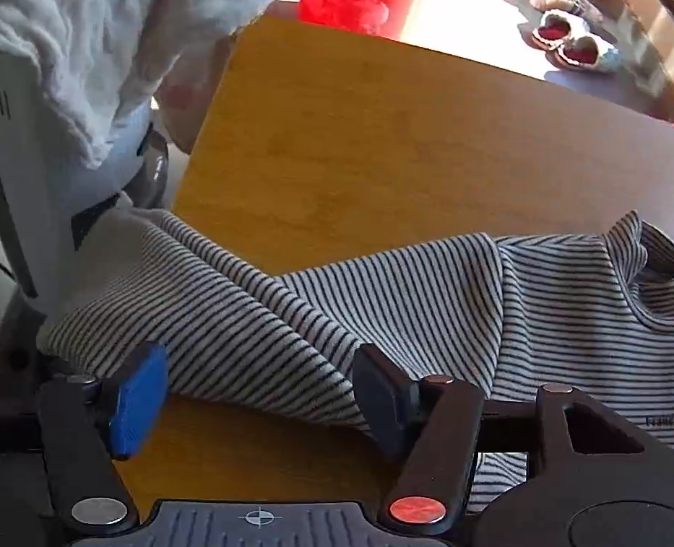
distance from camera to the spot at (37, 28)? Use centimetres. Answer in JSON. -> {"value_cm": 16.0}
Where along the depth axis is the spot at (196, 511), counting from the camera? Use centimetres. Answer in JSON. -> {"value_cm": 6.3}
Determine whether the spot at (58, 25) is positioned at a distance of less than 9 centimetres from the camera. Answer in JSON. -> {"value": false}
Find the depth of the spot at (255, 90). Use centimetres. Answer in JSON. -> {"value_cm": 31.9}
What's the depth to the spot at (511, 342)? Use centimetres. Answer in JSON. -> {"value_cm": 24.4}
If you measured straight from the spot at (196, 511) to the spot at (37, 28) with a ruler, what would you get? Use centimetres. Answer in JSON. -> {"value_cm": 17.9}
